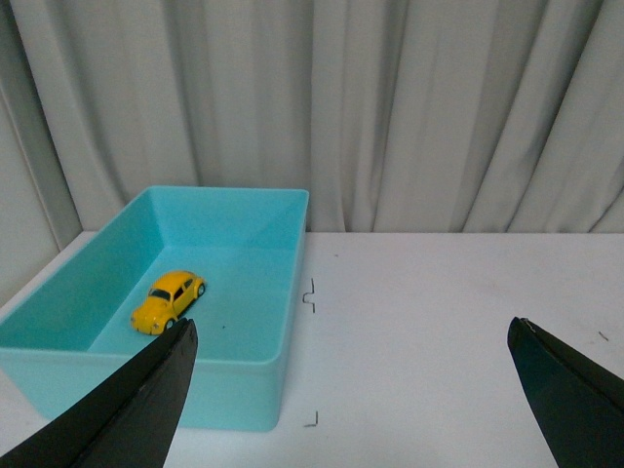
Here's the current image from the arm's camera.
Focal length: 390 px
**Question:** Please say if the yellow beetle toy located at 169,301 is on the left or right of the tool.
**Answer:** From what I can see, left.

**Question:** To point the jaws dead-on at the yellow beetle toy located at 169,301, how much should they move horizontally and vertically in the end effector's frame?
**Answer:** Shift 16.7 centimeters left and 20.6 centimeters down.

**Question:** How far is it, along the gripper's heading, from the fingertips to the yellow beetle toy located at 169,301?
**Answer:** I'd say 26.2 centimeters.

